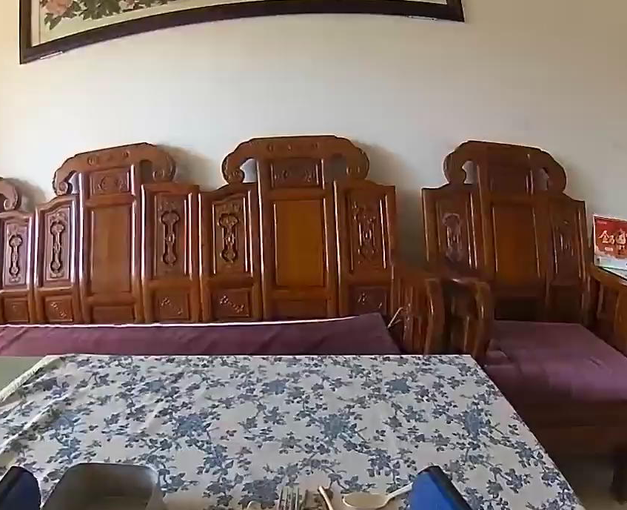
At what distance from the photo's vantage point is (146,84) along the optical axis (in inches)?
64.06

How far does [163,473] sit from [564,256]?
63.88 inches

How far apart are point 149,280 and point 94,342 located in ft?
1.101

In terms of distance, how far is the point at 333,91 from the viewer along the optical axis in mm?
1640

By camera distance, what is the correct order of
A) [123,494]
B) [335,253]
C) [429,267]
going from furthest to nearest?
[335,253], [429,267], [123,494]

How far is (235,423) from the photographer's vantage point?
67.2 centimetres

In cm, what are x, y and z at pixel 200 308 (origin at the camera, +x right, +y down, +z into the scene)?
(-40.5, 19.0, 159.3)

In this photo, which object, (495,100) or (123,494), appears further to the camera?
(495,100)

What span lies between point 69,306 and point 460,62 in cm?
180.6

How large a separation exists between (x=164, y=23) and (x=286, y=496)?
67.42 inches

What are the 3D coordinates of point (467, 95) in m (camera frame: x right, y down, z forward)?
(0.610, -0.632, 1.635)

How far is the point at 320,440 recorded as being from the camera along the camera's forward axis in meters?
0.633

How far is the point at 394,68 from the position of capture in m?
1.627

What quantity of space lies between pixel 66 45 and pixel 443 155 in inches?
61.57

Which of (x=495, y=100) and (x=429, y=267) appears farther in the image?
(x=495, y=100)

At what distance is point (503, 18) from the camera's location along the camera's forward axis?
1590mm

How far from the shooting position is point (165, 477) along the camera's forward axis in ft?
1.721

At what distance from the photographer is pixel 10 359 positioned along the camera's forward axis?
0.915m

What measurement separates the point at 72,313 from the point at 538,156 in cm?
192.2

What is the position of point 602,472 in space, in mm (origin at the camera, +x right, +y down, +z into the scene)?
(869, 547, 1013)

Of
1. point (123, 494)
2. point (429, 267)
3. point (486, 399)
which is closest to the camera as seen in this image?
point (123, 494)

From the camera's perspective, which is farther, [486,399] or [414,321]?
[414,321]

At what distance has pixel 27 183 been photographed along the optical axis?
166.6 centimetres
